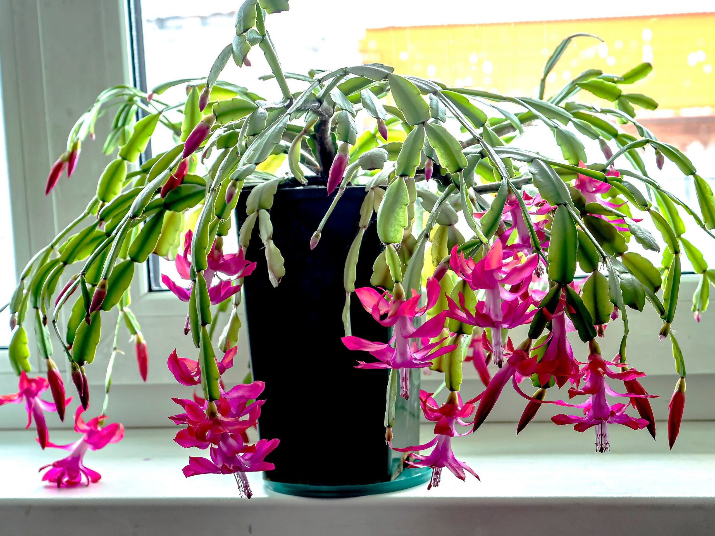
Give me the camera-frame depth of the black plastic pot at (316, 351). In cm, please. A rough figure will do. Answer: 53
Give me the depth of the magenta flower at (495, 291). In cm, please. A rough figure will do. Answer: 43
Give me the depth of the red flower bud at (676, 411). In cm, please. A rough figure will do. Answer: 49
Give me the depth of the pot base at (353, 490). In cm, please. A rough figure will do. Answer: 54
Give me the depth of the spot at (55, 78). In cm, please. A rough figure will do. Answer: 73
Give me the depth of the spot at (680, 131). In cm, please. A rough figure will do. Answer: 71
